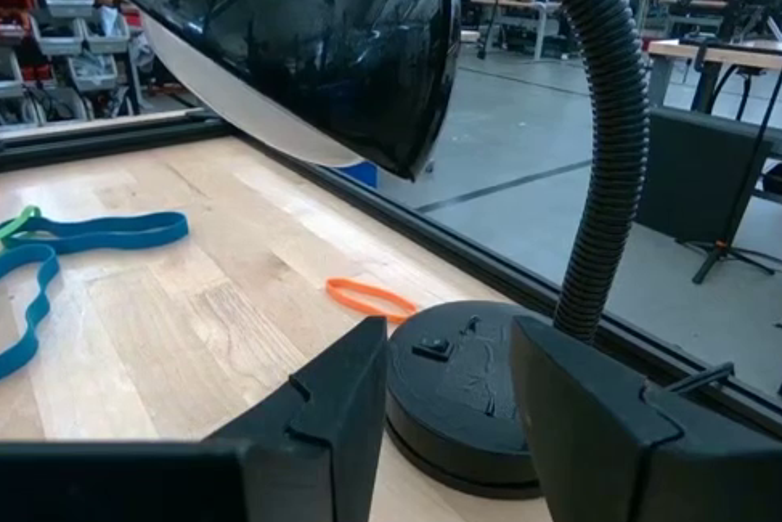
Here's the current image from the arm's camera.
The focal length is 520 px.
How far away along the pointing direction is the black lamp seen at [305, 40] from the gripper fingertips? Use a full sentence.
The gripper's remaining advance to be level with the black lamp seen at [305, 40] is 0.070 metres.
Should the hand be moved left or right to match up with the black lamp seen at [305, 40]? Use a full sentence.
To line up with the black lamp seen at [305, 40], the gripper must shift left.
